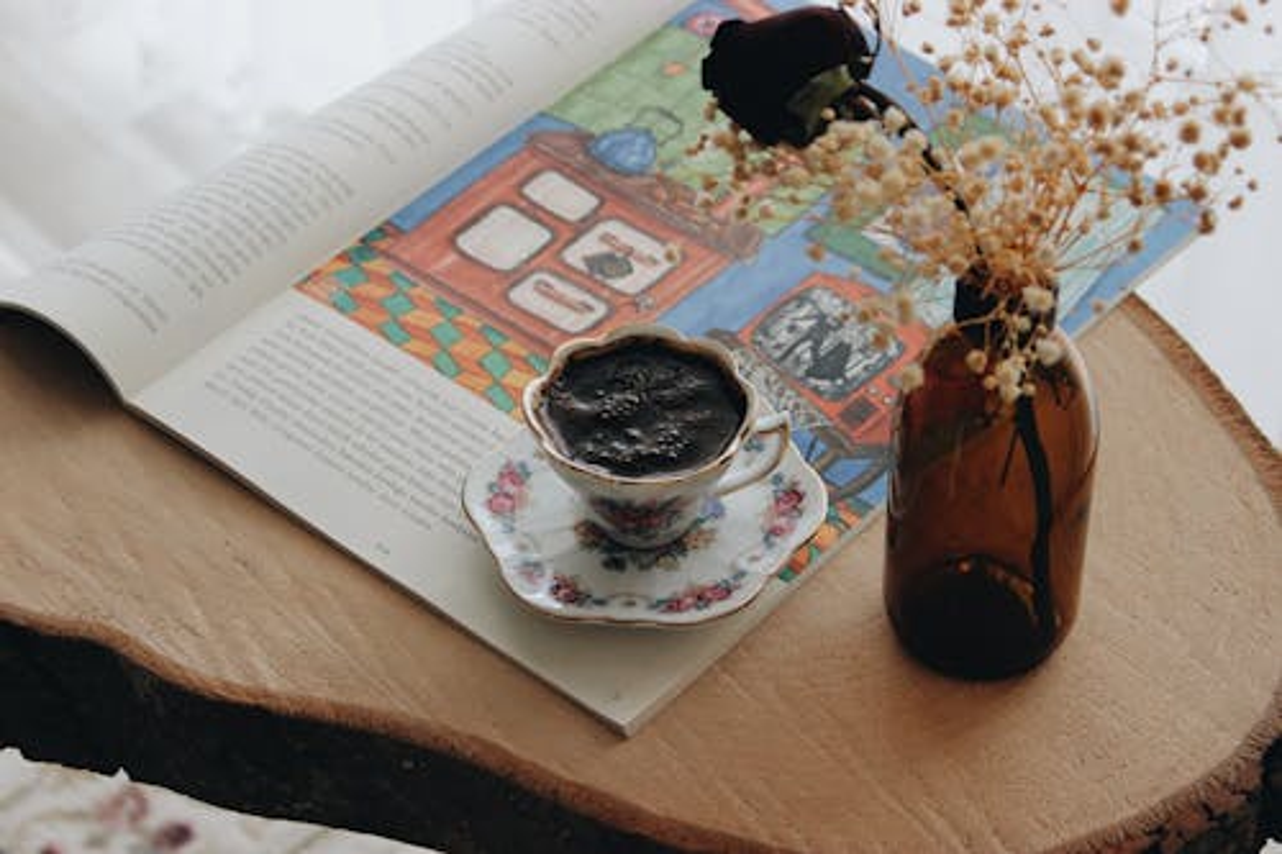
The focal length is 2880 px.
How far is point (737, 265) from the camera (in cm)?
107.6
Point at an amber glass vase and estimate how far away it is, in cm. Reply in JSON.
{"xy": [988, 511], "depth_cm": 89.6}
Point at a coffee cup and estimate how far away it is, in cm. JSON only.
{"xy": [649, 429], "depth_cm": 92.5}
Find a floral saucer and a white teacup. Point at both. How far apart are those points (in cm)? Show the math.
Floral saucer: at (637, 575), depth ≈ 94.7 cm
White teacup: at (665, 491), depth ≈ 91.4 cm
Difference across the image ≈ 3.0 cm
Depth difference = 94.7 - 91.4 = 3.3 cm
Distance = √(difference across the image² + depth difference²) = √(3.0² + 3.3²) = 4.5 cm
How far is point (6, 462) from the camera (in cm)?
101.9
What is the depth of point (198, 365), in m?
1.049
